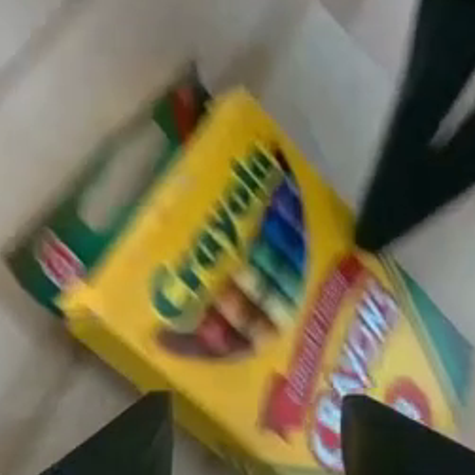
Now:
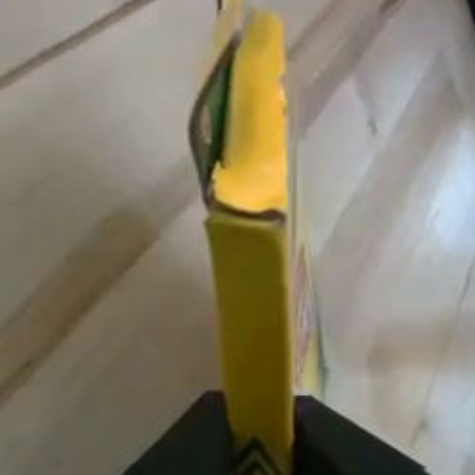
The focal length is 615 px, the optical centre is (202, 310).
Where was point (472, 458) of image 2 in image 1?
out of view
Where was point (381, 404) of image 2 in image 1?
out of view
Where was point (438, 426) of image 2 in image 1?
out of view
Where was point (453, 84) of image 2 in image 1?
out of view
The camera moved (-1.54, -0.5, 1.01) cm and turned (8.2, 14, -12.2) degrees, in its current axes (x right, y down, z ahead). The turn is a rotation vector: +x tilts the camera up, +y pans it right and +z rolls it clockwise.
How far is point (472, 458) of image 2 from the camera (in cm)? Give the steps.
In image 1: out of view, so can't triangulate
Estimated depth ≈ 27.3 cm
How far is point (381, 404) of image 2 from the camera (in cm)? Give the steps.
In image 1: out of view, so can't triangulate
Estimated depth ≈ 21.2 cm
